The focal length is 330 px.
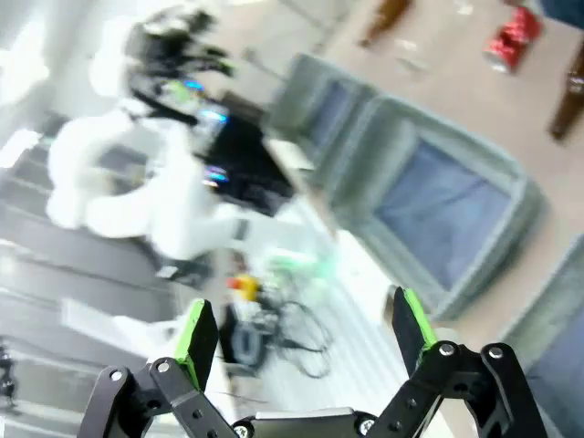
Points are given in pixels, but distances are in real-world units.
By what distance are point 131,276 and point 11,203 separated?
1821 mm

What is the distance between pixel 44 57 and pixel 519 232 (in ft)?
15.637

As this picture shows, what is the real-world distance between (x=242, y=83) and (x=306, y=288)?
199.3cm

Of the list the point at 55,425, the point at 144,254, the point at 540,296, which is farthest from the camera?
the point at 144,254

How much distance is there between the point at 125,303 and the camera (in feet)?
10.877

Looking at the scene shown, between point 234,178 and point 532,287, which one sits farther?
point 234,178

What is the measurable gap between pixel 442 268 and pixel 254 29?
90.81 inches

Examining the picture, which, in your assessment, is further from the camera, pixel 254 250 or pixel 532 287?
pixel 254 250

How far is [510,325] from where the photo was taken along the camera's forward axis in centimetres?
27.2

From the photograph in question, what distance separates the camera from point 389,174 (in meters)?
0.558

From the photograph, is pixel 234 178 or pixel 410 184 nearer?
pixel 410 184

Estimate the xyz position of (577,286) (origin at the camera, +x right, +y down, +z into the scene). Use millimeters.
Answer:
(316, 66, 267)

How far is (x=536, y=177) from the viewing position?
36.5 centimetres

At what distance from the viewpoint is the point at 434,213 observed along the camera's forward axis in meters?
0.480

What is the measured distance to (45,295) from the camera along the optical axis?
2.622 m

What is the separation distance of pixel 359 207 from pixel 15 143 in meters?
4.793

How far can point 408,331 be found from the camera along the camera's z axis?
0.124m

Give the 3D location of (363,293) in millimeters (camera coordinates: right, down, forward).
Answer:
(109, 103, 494)

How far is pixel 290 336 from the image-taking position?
0.879 meters

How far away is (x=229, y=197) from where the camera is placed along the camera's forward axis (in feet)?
7.962

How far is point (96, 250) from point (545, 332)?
4.230 meters

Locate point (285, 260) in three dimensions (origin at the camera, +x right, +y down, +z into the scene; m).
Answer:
(-0.019, 0.094, 0.904)

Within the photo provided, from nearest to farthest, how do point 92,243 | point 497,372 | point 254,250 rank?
point 497,372 → point 254,250 → point 92,243
